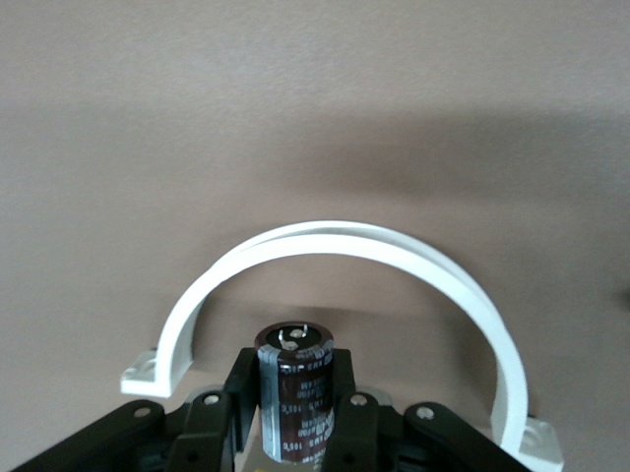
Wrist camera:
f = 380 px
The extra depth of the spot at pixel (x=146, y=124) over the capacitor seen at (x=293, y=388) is 2.7 cm.
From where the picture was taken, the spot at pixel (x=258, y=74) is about 14.8 cm away.
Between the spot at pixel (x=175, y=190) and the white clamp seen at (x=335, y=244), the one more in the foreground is the white clamp seen at (x=335, y=244).
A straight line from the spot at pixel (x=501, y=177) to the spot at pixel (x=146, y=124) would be 14.7 cm long.
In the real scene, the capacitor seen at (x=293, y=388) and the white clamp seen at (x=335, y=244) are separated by 5.3 cm, point to point.
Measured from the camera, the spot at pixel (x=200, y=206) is 16.9 cm away.
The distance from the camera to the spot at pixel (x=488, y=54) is 13.4 cm.
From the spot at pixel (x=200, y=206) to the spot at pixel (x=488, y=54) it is 12.9 cm.
